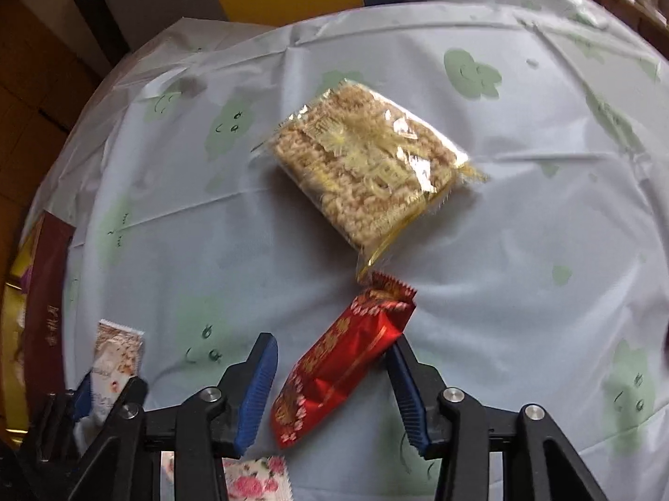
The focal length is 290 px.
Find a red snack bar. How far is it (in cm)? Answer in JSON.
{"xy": [342, 367], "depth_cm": 10.3}
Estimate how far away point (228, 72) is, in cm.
22.0
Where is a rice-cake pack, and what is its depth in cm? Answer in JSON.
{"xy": [364, 175], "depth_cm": 13.0}
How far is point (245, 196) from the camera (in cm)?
16.7
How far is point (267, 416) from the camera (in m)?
0.123
